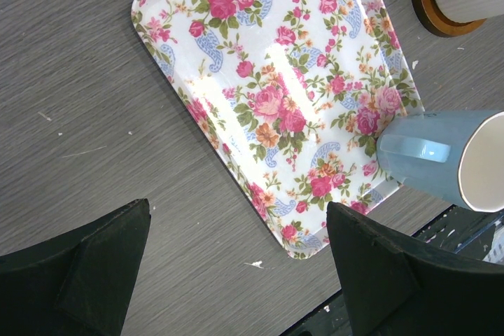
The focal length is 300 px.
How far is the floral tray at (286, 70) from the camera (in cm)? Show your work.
Physical size ≈ 21.3 cm
Edges: (207, 138), (389, 17)
Apparent size = √((389 − 207)² + (138 − 17)²) = 219 px
Depth = focal length × physical size / apparent size = 300 × 21.3 / 219 = 29.2 cm
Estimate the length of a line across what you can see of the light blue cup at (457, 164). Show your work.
Physical size ≈ 7.8 cm
Edges: (457, 111), (457, 204)
Apparent size = 204 − 111 = 93 px
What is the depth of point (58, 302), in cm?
7.7
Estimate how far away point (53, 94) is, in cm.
24.6
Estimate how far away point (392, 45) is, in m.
0.304
